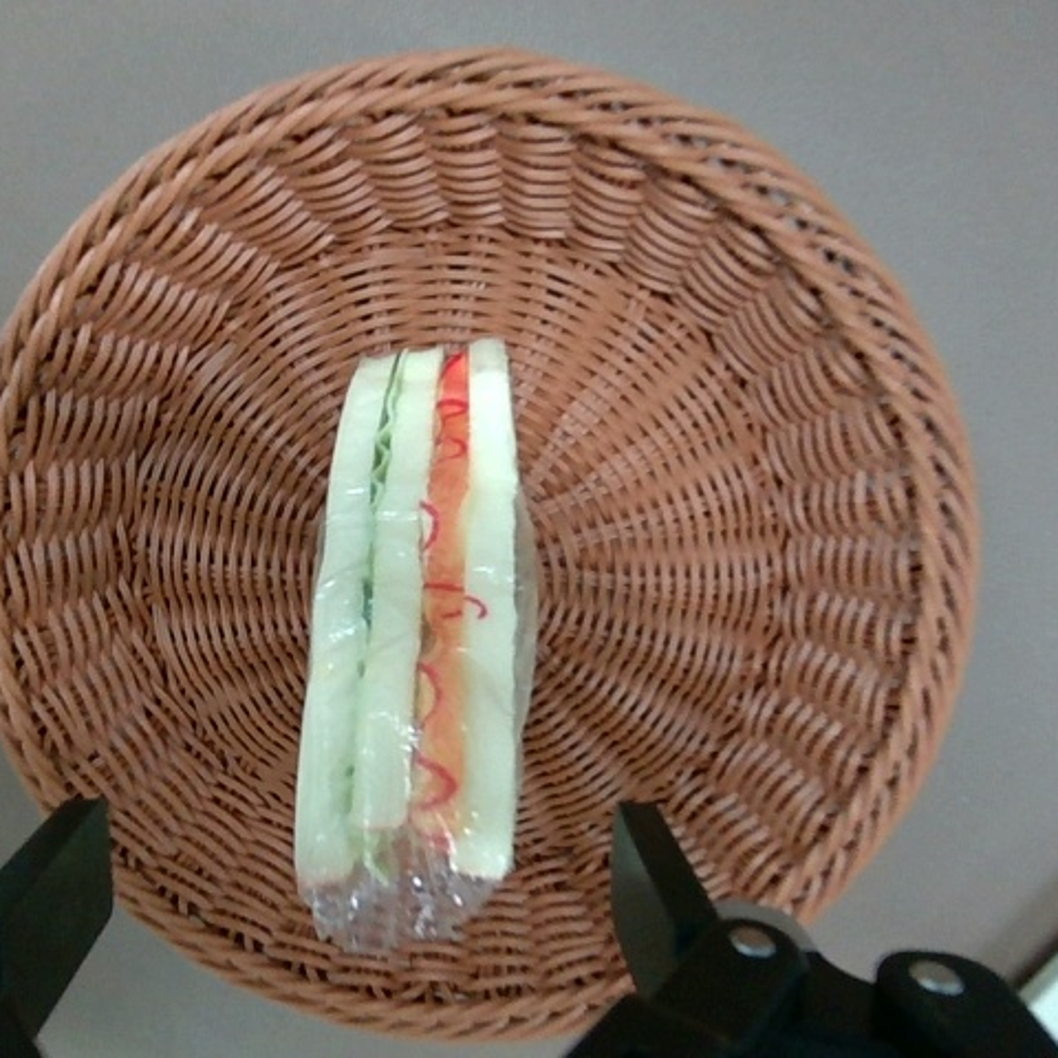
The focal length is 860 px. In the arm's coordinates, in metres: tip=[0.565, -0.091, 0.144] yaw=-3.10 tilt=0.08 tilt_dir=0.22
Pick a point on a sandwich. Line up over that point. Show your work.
Sandwich: at (415, 695)
Going straight down, the gripper lands at: (382, 763)
Error right in the image ≈ 0.006 m
Error up in the image ≈ 0.012 m
Image right, in the arm's axes = (cos(yaw), sin(yaw)) = (cos(-3.10), sin(-3.10)) = (-0.999, -0.042)
Image up, in the arm's axes = (-sin(yaw), cos(yaw)) = (0.042, -0.999)
Move = error right × image right + error up × image up = 0.006 × (-0.999, -0.042) + 0.012 × (0.042, -0.999) = (-0.005, -0.012) m
Goal = tip + move = (0.565, -0.091) + (-0.005, -0.012) = (0.560, -0.103) m
Length of the move = √((-0.005)² + (-0.012)²) = 0.013 m
Already lined up (within 0.02 m)? 0.013 < 0.02, so yes
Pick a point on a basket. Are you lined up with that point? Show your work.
Basket: at (117, 444)
Going straight down, the gripper lands at: (382, 763)
Error right in the image ≈ -0.097 m
Error up in the image ≈ 0.063 m
Image right, in the arm's axes = (cos(yaw), sin(yaw)) = (cos(-3.10), sin(-3.10)) = (-0.999, -0.042)
Image up, in the arm's axes = (-sin(yaw), cos(yaw)) = (0.042, -0.999)
Move = error right × image right + error up × image up = -0.097 × (-0.999, -0.042) + 0.063 × (0.042, -0.999) = (0.100, -0.059) m
Goal = tip + move = (0.565, -0.091) + (0.100, -0.059) = (0.665, -0.150) m
Length of the move = √(0.100² + (-0.059)²) = 0.116 m
Lined up (within 0.02 m)? 0.116 ≥ 0.02, so no
